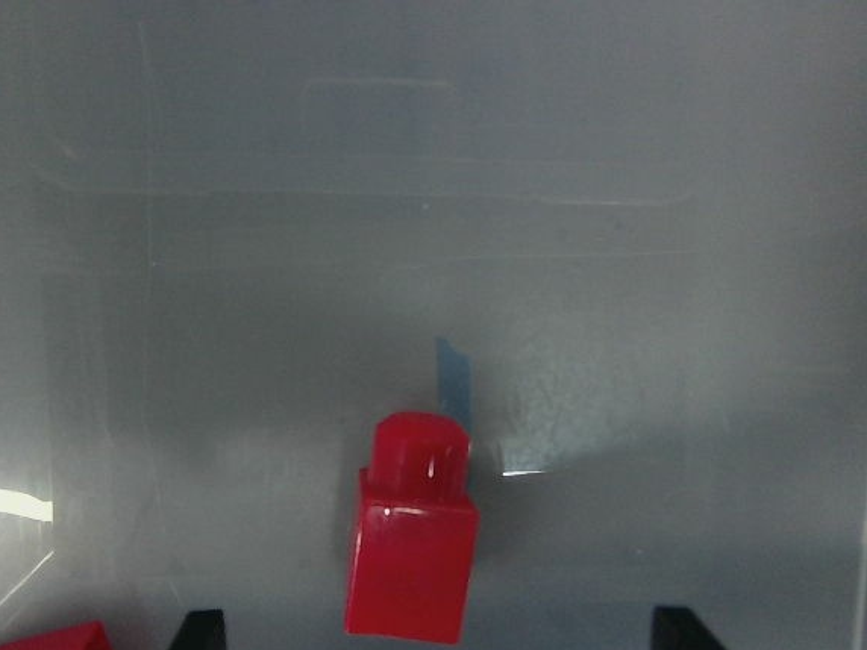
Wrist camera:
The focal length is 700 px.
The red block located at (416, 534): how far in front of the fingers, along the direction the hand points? 0.023 meters
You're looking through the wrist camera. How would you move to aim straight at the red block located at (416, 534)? left 0.005 meters / up 0.012 meters
